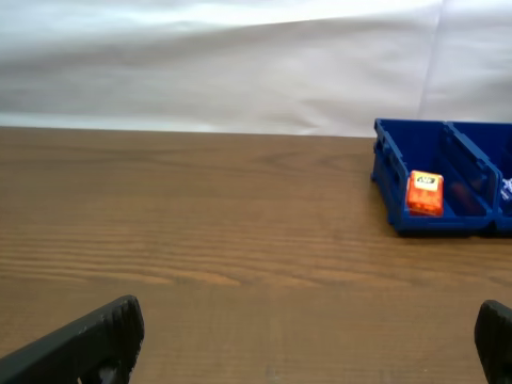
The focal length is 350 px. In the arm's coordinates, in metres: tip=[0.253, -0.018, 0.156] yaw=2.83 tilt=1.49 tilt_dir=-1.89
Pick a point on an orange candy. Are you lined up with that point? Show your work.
Orange candy: at (424, 187)
Spot straight below the gripper: below the image
Error right in the image ≈ 0.127 m
Error up in the image ≈ 0.281 m
Image right, in the arm's axes = (cos(yaw), sin(yaw)) = (cos(2.83), sin(2.83)) = (-0.952, 0.307)
Image up, in the arm's axes = (-sin(yaw), cos(yaw)) = (-0.307, -0.952)
Move = error right × image right + error up × image up = 0.127 × (-0.952, 0.307) + 0.281 × (-0.307, -0.952) = (-0.207, -0.229) m
Target = tip + move = (0.253, -0.018) + (-0.207, -0.229) = (0.046, -0.247) m
Distance to move = √((-0.207)² + (-0.229)²) = 0.309 m
Lined up (within 0.02 m)? 0.309 ≥ 0.02, so no
